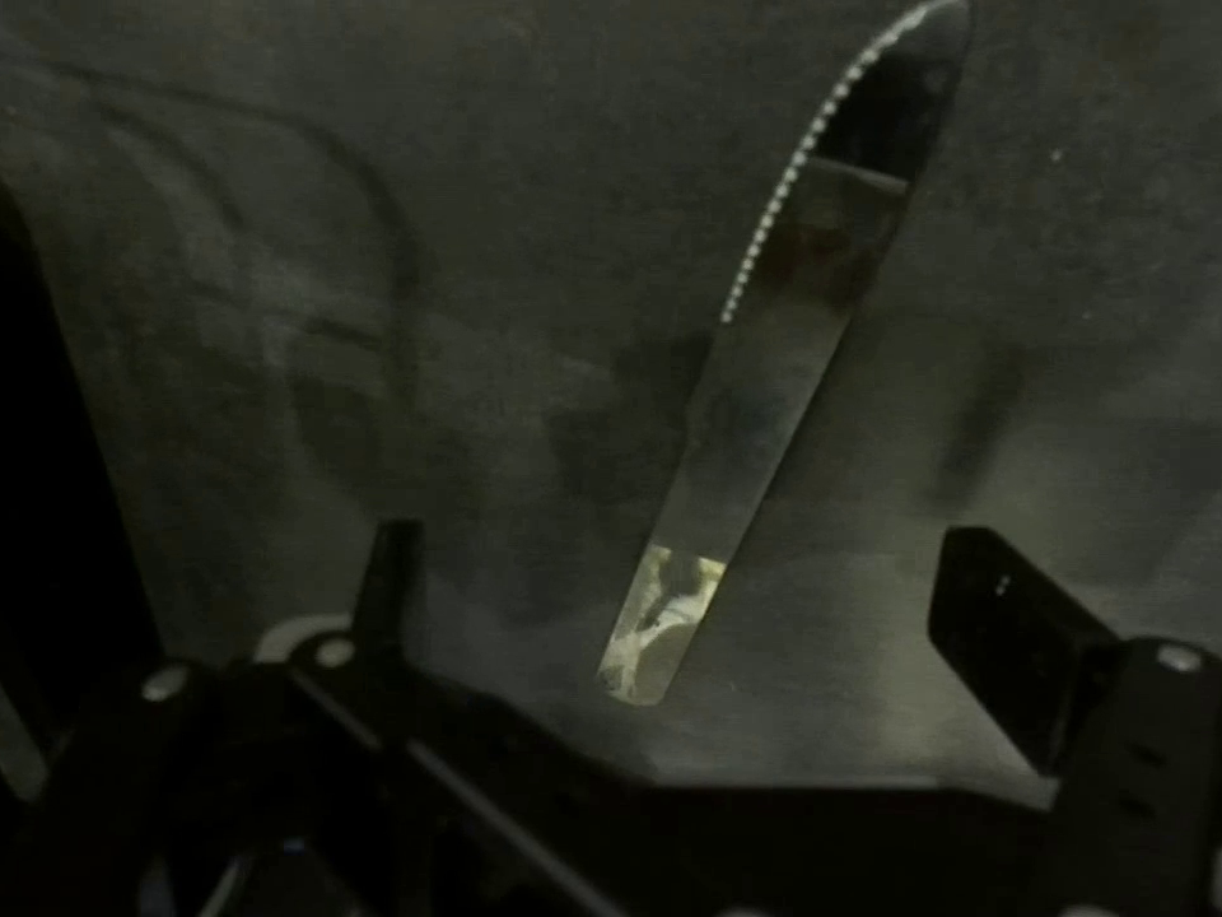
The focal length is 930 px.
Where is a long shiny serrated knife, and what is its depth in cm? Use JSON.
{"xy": [833, 212], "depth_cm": 13.3}
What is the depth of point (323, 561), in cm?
22.7
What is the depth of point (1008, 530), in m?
0.163
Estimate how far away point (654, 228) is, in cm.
14.2
